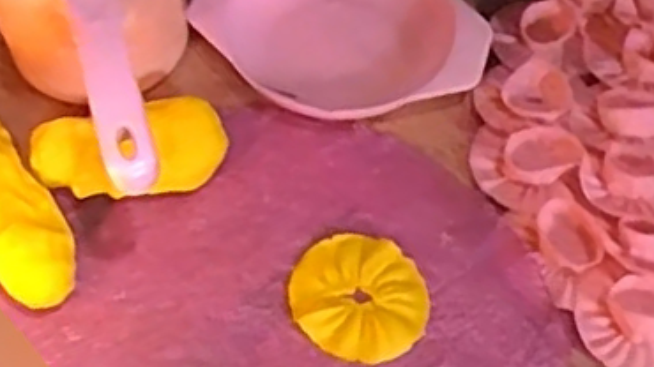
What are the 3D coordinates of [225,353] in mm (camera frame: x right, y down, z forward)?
(-56, 94, 545)

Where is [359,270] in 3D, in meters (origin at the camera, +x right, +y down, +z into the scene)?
(0.019, 0.050, 0.570)

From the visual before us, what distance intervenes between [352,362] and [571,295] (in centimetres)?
12.9

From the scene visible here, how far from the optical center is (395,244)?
57.9cm

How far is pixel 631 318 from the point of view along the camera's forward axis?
54.6 cm

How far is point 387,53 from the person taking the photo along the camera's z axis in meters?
0.670

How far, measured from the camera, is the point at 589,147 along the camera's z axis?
606mm

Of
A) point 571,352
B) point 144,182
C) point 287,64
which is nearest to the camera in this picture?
point 144,182

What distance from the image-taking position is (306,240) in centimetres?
58.7

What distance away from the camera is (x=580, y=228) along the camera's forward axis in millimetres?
579

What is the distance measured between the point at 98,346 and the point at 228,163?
14.0 centimetres

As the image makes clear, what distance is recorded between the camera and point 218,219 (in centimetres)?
59.0

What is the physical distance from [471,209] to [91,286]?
227 millimetres

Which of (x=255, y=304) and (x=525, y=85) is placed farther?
(x=525, y=85)

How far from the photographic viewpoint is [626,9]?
669 millimetres

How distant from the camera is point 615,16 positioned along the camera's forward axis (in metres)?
0.667

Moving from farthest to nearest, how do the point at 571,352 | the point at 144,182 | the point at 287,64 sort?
1. the point at 287,64
2. the point at 571,352
3. the point at 144,182

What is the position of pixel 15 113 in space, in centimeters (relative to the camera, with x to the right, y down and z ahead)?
(-20.0, -4.5, 63.1)

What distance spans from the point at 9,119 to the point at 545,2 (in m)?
0.364

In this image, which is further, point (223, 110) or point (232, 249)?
point (223, 110)

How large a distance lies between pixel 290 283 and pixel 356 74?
0.170 meters

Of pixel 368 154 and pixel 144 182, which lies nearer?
pixel 144 182

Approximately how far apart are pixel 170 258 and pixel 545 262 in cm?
21.6
